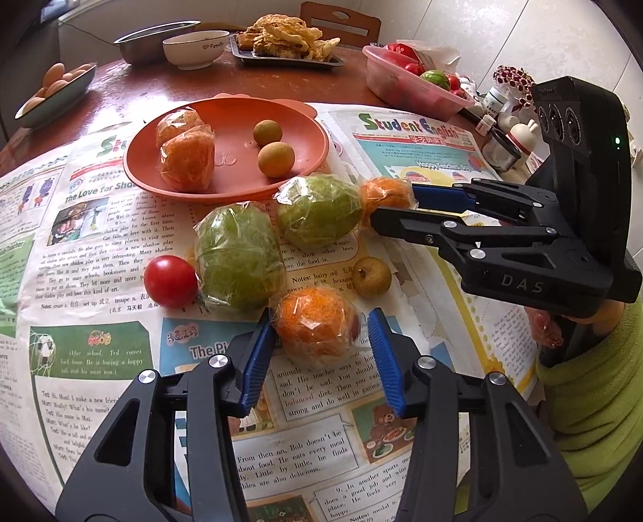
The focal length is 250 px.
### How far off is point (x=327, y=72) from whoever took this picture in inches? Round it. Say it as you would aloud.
Fourteen inches

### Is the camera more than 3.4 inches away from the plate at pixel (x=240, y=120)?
Yes

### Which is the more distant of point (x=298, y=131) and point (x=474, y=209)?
Point (x=298, y=131)

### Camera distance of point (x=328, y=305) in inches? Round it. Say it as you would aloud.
Four inches

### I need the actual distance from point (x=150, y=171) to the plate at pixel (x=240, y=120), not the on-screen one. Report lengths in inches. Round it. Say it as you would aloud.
Four inches

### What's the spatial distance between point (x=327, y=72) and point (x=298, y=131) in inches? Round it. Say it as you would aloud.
Eleven inches

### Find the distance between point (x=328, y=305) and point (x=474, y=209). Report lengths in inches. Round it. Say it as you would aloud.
Five inches

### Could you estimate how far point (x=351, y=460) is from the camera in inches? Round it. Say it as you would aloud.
Four inches

